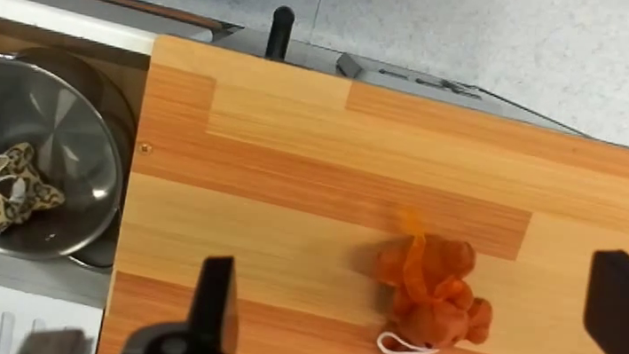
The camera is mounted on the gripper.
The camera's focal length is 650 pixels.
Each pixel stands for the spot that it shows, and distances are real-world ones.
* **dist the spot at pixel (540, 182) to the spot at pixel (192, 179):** 19.1cm
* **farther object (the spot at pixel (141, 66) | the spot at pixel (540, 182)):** the spot at pixel (141, 66)
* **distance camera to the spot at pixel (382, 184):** 36.0cm
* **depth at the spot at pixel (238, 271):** 37.3cm
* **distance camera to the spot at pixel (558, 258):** 36.5cm
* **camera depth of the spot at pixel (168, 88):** 35.1cm
